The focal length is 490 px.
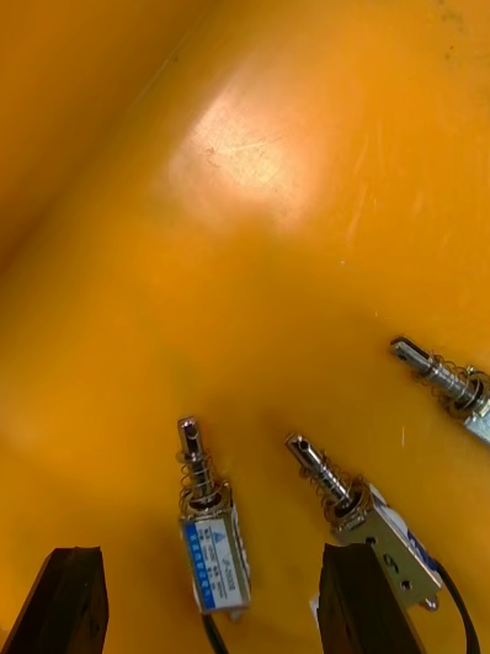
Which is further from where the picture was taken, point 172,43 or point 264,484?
point 264,484

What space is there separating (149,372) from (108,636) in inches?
3.32

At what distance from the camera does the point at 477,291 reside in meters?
0.124

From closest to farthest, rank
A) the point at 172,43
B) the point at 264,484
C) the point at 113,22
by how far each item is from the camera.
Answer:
the point at 113,22 < the point at 172,43 < the point at 264,484

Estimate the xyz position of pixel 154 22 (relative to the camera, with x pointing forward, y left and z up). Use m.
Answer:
(0.099, 0.019, 0.063)

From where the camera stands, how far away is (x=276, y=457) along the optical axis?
13.2 cm

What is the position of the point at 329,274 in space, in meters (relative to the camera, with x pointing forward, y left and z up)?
(0.123, -0.021, 0.013)

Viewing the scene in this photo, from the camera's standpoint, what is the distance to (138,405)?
12.9cm

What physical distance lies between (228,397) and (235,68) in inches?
3.20

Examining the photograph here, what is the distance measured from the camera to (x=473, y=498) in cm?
13.4

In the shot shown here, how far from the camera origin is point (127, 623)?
5.56 inches

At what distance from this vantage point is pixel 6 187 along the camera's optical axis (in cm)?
9.7

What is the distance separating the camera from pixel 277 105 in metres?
0.116

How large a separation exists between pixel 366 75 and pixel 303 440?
0.091 meters

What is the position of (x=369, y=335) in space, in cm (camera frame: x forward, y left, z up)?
(12.6, -3.2, -0.2)

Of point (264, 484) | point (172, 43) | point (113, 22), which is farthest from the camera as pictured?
point (264, 484)

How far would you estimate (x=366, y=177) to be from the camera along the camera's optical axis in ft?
0.391

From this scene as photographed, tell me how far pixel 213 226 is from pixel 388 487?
0.084m

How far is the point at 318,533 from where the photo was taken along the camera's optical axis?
0.136 metres

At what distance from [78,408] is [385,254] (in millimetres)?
90

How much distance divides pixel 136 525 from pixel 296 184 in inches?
4.03

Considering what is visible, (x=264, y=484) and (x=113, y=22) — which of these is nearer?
(x=113, y=22)
